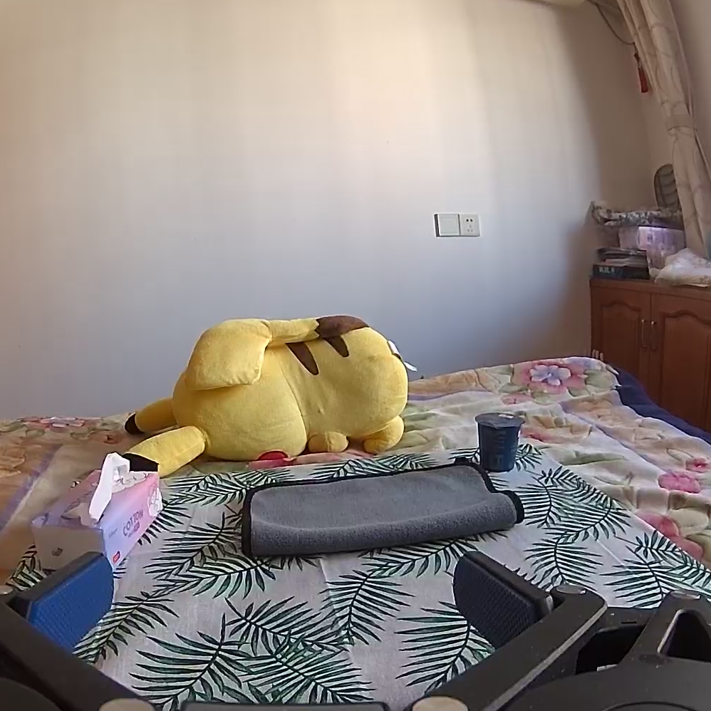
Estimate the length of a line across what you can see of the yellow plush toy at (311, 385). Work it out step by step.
Real size ≈ 42.7 cm
Edge pixels: (155, 402), (408, 376)
Apparent size = √((408 - 155)² + (402 - 376)²) = 254 px
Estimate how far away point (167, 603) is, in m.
0.40
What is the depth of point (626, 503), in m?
0.54
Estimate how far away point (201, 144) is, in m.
1.52
